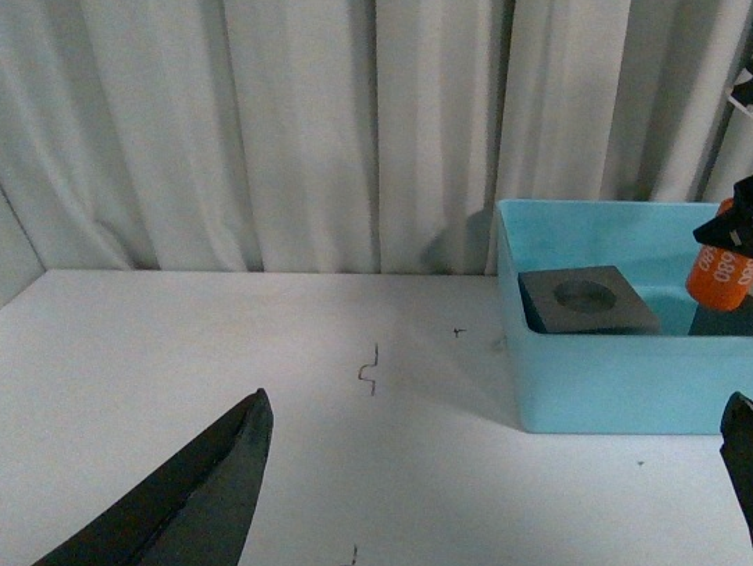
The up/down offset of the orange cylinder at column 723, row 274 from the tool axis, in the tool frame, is 13.9 cm down.
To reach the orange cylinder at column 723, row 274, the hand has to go right.
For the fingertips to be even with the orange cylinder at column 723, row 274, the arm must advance 29.4 cm.
